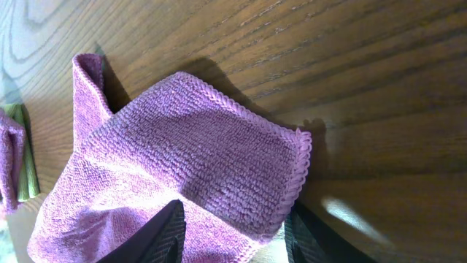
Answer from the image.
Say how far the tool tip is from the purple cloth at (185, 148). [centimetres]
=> 3.3
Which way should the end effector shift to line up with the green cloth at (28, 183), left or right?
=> left
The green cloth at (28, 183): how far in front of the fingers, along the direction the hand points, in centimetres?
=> 22.4
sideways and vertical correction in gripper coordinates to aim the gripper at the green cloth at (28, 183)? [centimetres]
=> left: 31.8, down: 15.6
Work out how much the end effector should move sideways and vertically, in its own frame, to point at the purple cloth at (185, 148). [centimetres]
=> left: 1.8, up: 2.6
